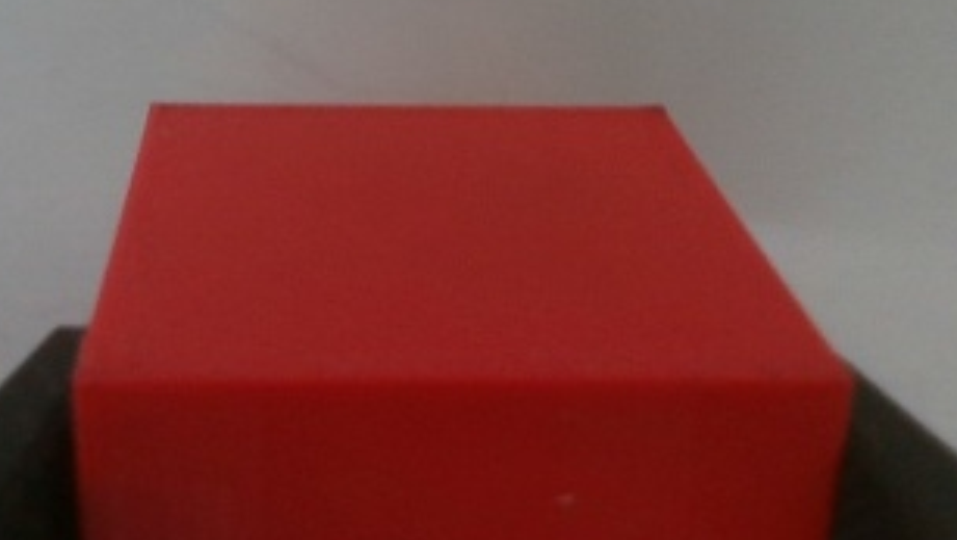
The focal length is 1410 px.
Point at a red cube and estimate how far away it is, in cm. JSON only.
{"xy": [466, 379], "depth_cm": 8.9}
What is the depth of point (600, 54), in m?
0.166
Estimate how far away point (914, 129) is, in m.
0.168
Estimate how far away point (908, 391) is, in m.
0.175
